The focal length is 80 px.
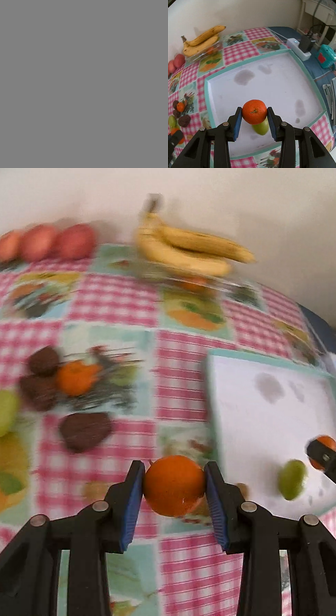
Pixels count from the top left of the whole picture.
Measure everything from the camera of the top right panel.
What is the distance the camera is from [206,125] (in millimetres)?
179

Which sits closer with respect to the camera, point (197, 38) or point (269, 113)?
point (269, 113)

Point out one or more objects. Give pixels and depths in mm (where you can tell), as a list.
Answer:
- green fruit (262, 127): 145 mm
- teal case (327, 57)
- tray (267, 82): 215 mm
- white box (297, 48): 251 mm

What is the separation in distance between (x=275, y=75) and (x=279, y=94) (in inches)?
2.21

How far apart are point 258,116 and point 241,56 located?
0.219m

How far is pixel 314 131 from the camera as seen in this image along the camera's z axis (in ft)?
0.464

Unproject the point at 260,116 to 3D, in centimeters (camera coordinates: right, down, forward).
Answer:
(1.1, 4.4, 10.2)

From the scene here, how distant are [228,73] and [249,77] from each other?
69 mm

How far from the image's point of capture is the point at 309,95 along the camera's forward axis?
0.618ft

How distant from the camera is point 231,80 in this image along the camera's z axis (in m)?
0.227

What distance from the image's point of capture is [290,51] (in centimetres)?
23.4

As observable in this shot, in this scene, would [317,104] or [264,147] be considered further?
[317,104]

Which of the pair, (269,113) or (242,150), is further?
(242,150)

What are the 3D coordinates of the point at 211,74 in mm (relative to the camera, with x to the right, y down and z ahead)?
(-140, -35, 245)

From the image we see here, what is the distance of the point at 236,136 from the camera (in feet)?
0.236

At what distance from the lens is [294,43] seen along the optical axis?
26.3 centimetres

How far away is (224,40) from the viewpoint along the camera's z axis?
1.143 feet

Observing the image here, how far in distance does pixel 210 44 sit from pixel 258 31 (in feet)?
0.822
